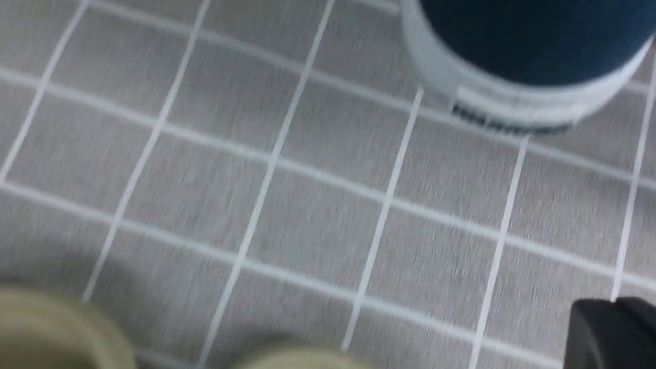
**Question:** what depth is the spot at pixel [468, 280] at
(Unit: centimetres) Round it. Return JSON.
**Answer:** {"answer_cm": 24}

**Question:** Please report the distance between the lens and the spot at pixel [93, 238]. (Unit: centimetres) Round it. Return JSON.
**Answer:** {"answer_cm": 26}

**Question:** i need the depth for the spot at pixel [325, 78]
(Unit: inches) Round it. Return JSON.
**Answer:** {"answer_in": 11}

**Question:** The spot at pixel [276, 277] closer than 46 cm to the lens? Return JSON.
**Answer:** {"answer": true}

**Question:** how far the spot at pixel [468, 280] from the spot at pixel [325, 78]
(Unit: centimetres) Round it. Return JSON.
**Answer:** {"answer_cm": 11}

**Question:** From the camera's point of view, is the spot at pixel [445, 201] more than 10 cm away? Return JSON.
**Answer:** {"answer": true}

